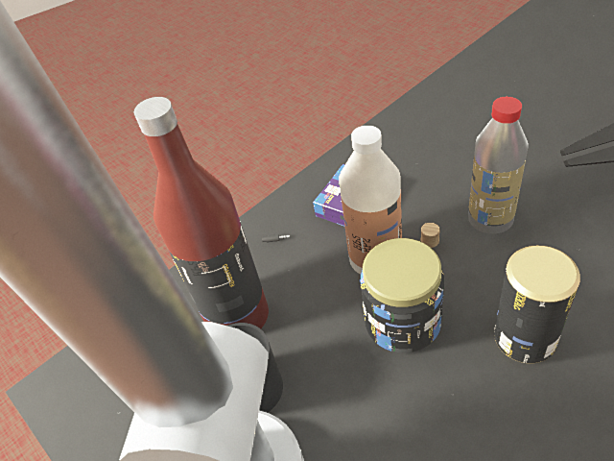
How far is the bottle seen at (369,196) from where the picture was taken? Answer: 601 mm
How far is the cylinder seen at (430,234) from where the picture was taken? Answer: 706 mm
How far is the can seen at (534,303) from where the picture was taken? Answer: 519 mm
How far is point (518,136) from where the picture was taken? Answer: 624 mm
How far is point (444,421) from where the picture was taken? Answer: 573 mm
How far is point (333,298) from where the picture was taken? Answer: 691 mm
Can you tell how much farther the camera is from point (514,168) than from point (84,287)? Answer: 361 mm
